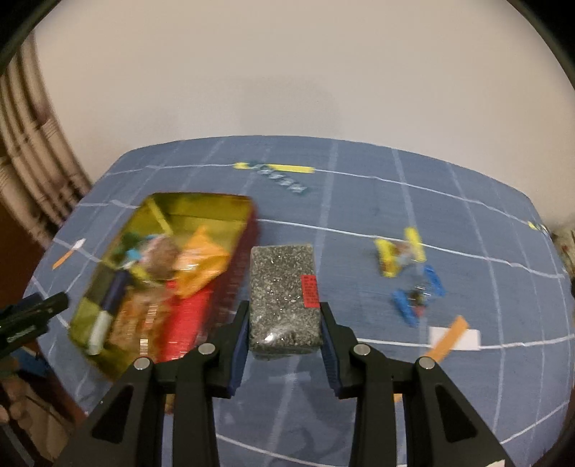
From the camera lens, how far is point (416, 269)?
0.22 meters

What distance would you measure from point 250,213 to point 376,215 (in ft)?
0.54

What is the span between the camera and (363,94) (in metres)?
0.31

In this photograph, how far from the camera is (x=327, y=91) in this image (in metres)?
0.33

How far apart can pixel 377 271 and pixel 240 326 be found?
0.18 meters

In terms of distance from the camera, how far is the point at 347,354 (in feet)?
0.24

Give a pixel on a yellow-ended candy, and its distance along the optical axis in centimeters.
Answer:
(397, 251), 21.1 centimeters

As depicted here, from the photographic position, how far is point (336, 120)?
37.0 centimetres

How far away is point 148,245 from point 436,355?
346 mm

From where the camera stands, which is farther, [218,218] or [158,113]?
[158,113]

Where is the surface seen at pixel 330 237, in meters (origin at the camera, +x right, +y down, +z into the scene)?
(0.055, -0.012, 0.257)

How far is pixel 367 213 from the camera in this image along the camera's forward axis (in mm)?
275

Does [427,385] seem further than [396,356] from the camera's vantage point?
No

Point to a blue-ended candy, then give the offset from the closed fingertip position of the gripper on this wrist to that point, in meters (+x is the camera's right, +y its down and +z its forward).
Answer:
[416,296], offset (0.130, 0.011, 0.056)

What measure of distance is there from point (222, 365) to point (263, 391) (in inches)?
4.90

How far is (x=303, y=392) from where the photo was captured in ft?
0.53

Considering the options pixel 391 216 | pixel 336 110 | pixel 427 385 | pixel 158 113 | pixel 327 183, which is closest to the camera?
pixel 427 385

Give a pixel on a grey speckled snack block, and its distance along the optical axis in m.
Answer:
[284,294], 0.107 m

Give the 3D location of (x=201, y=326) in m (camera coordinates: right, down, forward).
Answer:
(-0.063, 0.060, 0.155)

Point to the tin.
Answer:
(248, 244)

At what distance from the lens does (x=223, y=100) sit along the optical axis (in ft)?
1.27
